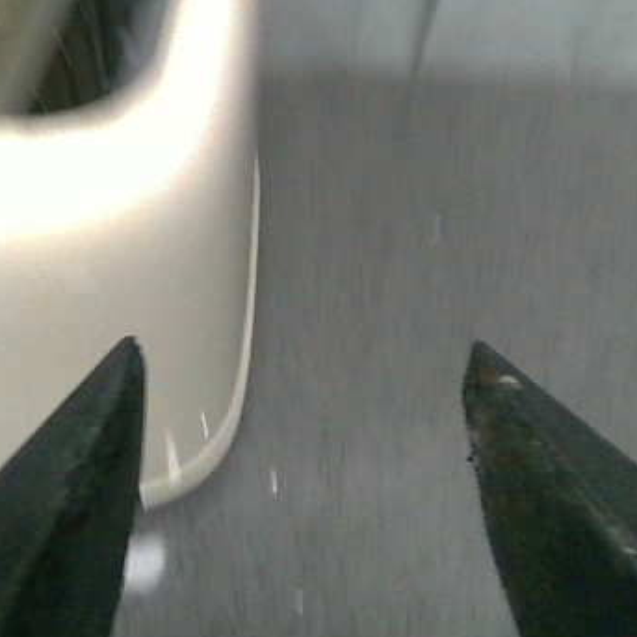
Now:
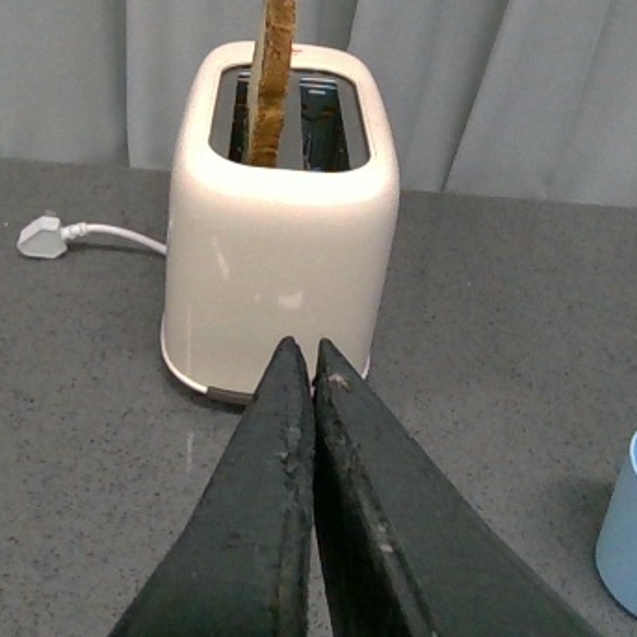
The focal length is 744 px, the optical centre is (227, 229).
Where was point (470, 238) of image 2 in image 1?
[442, 159]
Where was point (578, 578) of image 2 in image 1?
out of view
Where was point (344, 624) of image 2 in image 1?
on the gripper
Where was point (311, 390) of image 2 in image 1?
on the gripper
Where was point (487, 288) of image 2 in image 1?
[460, 244]
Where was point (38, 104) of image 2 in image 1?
out of view
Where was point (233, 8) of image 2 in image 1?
out of view
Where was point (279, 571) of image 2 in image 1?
on the gripper
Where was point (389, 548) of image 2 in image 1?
on the gripper
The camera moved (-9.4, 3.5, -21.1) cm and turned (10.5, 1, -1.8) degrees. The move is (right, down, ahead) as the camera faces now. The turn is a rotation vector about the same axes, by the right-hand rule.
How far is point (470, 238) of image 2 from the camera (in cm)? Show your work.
In image 1: (442, 159)
Lens distortion: small
Without the rotation = (442, 159) rotated by (-10.5, -1, 1.8) degrees = (428, 302)
Parallax in y = 302 − 238 = 64 px
Pixels from centre = 302 − 229 = 73 px
Depth = (focal length × move down − pixels from centre × move ahead) / parallax = (744 × 3.5 − 73 × (-21.1)) / 64 = (2604 − (-1540.3)) / 64 = 4144.3 / 64 = 64.8 cm
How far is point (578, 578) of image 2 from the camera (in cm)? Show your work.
In image 1: out of view, so can't triangulate
Estimated depth ≈ 38.6 cm
